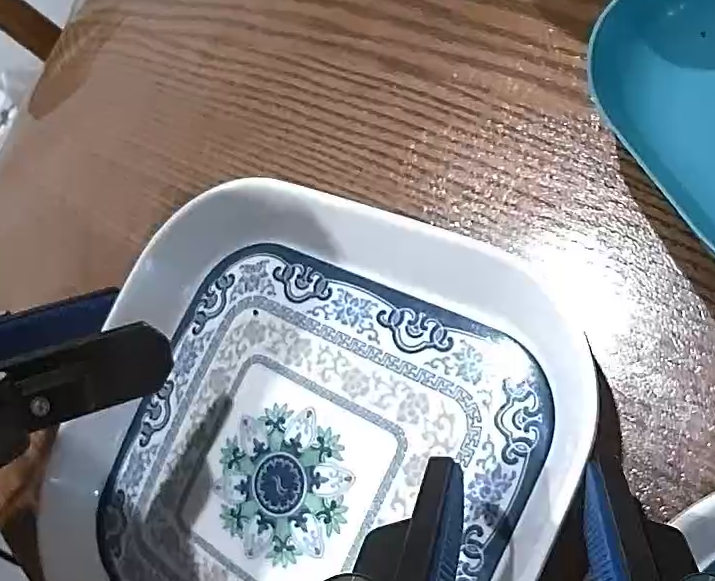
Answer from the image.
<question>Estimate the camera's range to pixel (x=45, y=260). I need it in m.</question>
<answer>0.272</answer>
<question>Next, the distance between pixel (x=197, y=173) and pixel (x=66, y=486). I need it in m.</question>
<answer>0.124</answer>
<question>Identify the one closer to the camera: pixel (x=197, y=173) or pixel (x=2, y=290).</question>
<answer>pixel (x=197, y=173)</answer>
